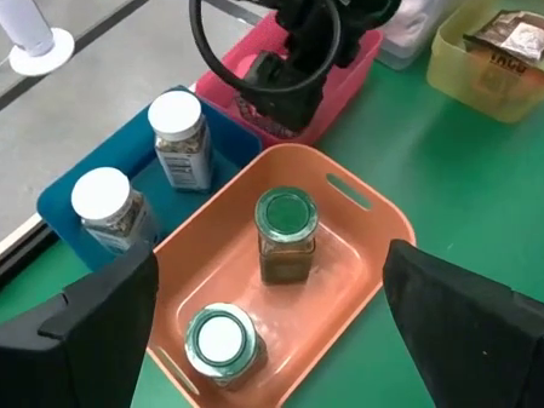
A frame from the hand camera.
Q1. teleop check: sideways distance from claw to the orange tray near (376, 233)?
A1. right 11.2 centimeters

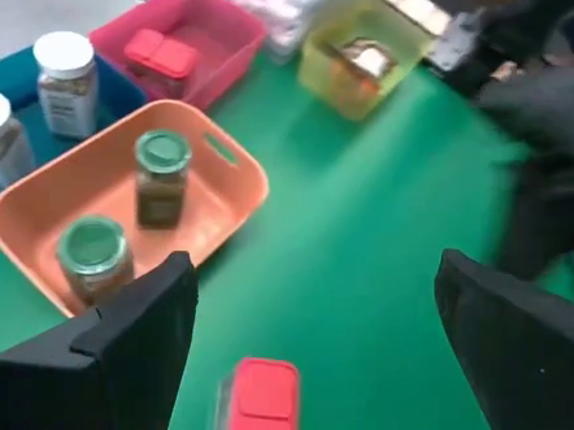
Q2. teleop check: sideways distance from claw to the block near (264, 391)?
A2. left 2.0 centimeters

